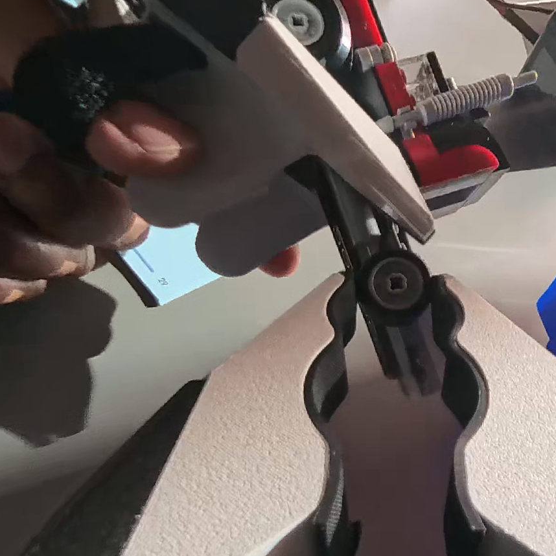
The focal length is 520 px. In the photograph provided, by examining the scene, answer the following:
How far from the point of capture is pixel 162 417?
0.301 feet

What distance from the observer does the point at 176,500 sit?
0.08 m

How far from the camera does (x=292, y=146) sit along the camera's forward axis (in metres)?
0.14

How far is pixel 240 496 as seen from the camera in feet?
0.24

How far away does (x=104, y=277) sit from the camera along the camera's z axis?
0.736 ft

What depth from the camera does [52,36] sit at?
144mm

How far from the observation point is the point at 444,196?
0.516 ft

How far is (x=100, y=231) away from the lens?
180 millimetres

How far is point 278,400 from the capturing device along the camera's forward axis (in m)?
0.09
